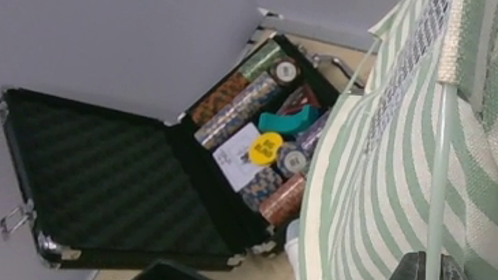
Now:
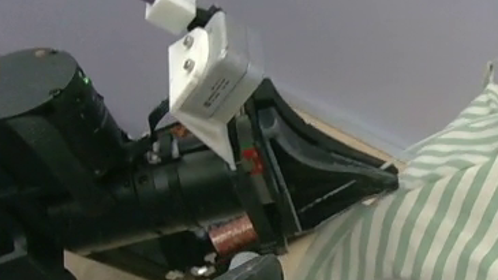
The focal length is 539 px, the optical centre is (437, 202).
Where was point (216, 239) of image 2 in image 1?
[266, 211]
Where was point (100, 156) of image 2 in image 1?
moved
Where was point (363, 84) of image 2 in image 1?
out of view
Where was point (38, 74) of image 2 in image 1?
moved
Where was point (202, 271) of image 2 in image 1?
[264, 247]
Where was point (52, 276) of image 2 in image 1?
moved
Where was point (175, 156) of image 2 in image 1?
moved
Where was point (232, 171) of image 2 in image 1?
moved
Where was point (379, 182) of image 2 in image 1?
moved
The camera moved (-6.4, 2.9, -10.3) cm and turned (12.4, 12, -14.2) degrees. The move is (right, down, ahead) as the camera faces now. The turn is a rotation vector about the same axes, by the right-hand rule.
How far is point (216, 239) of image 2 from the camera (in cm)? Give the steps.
In image 1: (266, 211)
Lens distortion: small
Without the rotation = (266, 211) rotated by (-12.4, -12, 14.2) degrees = (115, 273)
Parallax in x = 115 - 216 = -101 px
Pixels from centre = 115 - 437 = -322 px
Depth = (focal length * move right - pixels from centre * move ahead) / parallax = (539 * (-6.4) - (-322) * (-10.3)) / (-101) = (-3449.6 - 3316.6) / (-101) = -6766.2 / (-101) = 67.0 cm
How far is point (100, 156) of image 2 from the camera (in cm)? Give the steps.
In image 1: it moved, so can't triangulate
Depth ≈ 28.8 cm
